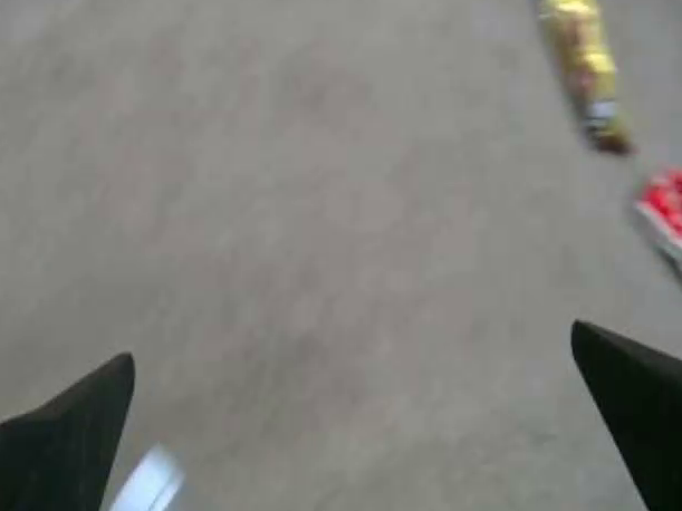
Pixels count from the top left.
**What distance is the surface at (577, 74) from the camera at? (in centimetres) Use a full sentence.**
The surface at (577, 74) lies at roughly 60.7 centimetres from the camera.

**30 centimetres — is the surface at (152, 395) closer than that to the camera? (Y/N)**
Y

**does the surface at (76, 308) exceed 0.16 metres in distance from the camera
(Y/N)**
Y

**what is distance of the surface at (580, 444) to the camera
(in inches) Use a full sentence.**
Looking through the camera, the surface at (580, 444) is about 15.8 inches away.

